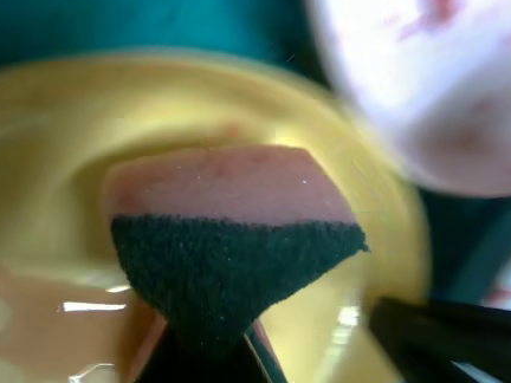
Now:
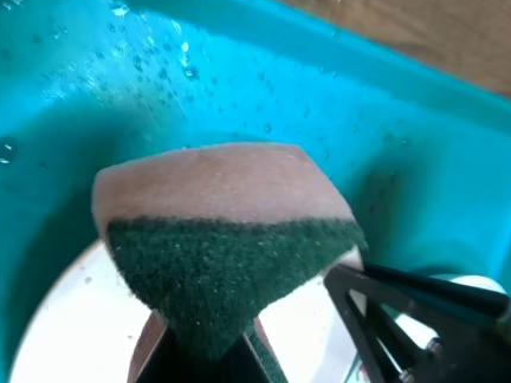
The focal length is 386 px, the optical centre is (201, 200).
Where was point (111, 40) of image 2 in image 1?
out of view
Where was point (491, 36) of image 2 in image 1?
out of view
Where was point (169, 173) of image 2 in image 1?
moved
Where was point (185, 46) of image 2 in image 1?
out of view
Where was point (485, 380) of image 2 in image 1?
out of view
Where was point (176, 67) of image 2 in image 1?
out of view
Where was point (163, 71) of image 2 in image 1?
out of view
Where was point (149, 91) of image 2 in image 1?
out of view
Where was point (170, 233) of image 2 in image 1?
moved
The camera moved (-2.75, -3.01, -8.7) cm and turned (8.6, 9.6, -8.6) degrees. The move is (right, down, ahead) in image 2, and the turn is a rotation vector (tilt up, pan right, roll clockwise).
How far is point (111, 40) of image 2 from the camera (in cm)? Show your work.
Same point in image 1: out of view, so can't triangulate
Depth ≈ 14.5 cm
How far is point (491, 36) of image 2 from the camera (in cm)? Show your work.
Same point in image 1: out of view, so can't triangulate
Depth ≈ 23.8 cm
